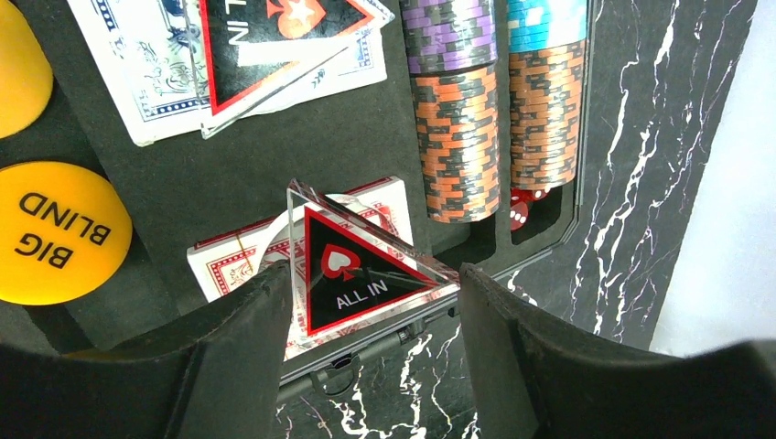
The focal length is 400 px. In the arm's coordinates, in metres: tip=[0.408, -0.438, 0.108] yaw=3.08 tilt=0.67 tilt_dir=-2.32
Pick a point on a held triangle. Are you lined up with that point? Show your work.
Held triangle: pixel (352, 269)
Where the gripper would land if it went straight down: (374, 270)
Offset right in the picture ≈ -0.010 m
Offset up in the picture ≈ 0.004 m
Picture right, in the arm's axes = (cos(yaw), sin(yaw)) = (cos(3.08), sin(3.08)) = (-0.998, 0.062)
Picture up, in the arm's axes = (-sin(yaw), cos(yaw)) = (-0.062, -0.998)
Move = offset right · picture right + offset up · picture up = -0.010 · (-0.998, 0.062) + 0.004 · (-0.062, -0.998) = (0.010, -0.005) m
New position = tip + move = (0.408, -0.438) + (0.010, -0.005) = (0.418, -0.443) m
Length of the move = √(0.010² + (-0.005)²) = 0.011 m
Lined up (within 0.02 m)? 0.011 < 0.02, so yes
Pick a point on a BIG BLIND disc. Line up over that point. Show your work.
BIG BLIND disc: pixel (56, 233)
Where the gripper would land if it went straight down: (374, 270)
Offset right in the picture ≈ -0.101 m
Offset up in the picture ≈ 0.020 m
Picture right, in the arm's axes = (cos(yaw), sin(yaw)) = (cos(3.08), sin(3.08)) = (-0.998, 0.062)
Picture up, in the arm's axes = (-sin(yaw), cos(yaw)) = (-0.062, -0.998)
Move = offset right · picture right + offset up · picture up = -0.101 · (-0.998, 0.062) + 0.020 · (-0.062, -0.998) = (0.100, -0.026) m
New position = tip + move = (0.408, -0.438) + (0.100, -0.026) = (0.508, -0.464) m
Length of the move = √(0.100² + (-0.026)²) = 0.103 m
Already lined up (within 0.02 m)? 0.103 ≥ 0.02, so no
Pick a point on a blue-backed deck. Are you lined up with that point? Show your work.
Blue-backed deck: pixel (138, 82)
Where the gripper would land if it went straight down: (374, 270)
Offset right in the picture ≈ -0.067 m
Offset up in the picture ≈ 0.067 m
Picture right, in the arm's axes = (cos(yaw), sin(yaw)) = (cos(3.08), sin(3.08)) = (-0.998, 0.062)
Picture up, in the arm's axes = (-sin(yaw), cos(yaw)) = (-0.062, -0.998)
Move = offset right · picture right + offset up · picture up = -0.067 · (-0.998, 0.062) + 0.067 · (-0.062, -0.998) = (0.063, -0.071) m
New position = tip + move = (0.408, -0.438) + (0.063, -0.071) = (0.471, -0.509) m
Length of the move = √(0.063² + (-0.071)²) = 0.095 m
Lined up (within 0.02 m)? 0.095 ≥ 0.02, so no
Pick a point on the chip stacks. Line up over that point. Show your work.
Chip stacks: pixel (458, 137)
Where the gripper would land if it went straight down: (374, 270)
Offset right in the picture ≈ 0.045 m
Offset up in the picture ≈ 0.045 m
Picture right, in the arm's axes = (cos(yaw), sin(yaw)) = (cos(3.08), sin(3.08)) = (-0.998, 0.062)
Picture up, in the arm's axes = (-sin(yaw), cos(yaw)) = (-0.062, -0.998)
Move = offset right · picture right + offset up · picture up = 0.045 · (-0.998, 0.062) + 0.045 · (-0.062, -0.998) = (-0.048, -0.042) m
New position = tip + move = (0.408, -0.438) + (-0.048, -0.042) = (0.360, -0.480) m
Length of the move = √((-0.048)² + (-0.042)²) = 0.064 m
Already lined up (within 0.02 m)? 0.064 ≥ 0.02, so no
